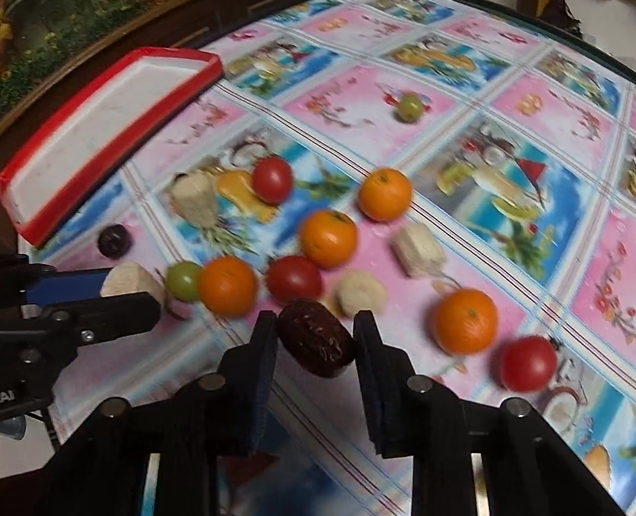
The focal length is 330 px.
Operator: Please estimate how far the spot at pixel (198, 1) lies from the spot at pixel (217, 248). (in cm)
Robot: ~114.9 cm.
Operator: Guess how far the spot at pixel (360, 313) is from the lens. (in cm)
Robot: ~12.0 cm.
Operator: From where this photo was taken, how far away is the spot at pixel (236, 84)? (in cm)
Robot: ~34.3 cm.
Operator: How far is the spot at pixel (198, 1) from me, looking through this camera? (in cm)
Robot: ~85.4 cm.
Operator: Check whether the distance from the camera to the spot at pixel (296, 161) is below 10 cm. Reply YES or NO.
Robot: NO.
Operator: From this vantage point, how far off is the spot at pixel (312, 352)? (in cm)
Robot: ~11.0 cm.
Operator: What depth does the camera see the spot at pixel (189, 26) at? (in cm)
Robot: ~90.4 cm.
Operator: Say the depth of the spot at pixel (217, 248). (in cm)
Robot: ~22.6 cm.
